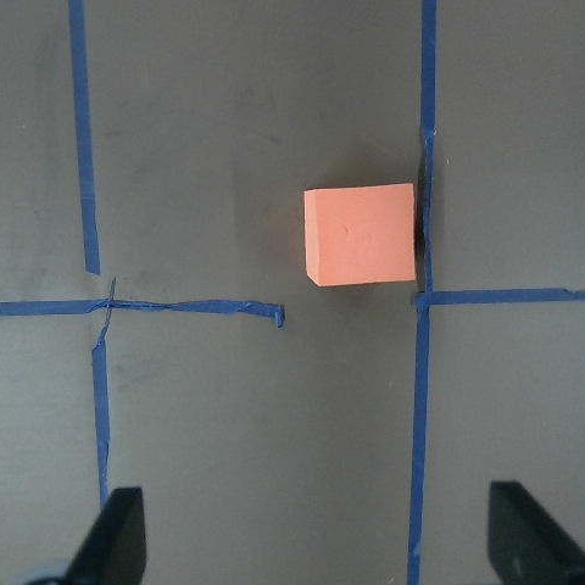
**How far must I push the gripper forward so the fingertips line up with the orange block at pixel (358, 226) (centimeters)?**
Close to 19.1 cm.

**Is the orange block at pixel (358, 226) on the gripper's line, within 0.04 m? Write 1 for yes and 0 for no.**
0

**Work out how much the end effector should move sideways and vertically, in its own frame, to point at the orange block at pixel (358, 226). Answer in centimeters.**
Move 4.0 cm right and 8.0 cm up.

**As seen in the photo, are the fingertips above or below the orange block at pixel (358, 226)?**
In the photo, the fingertips are below the orange block at pixel (358, 226).

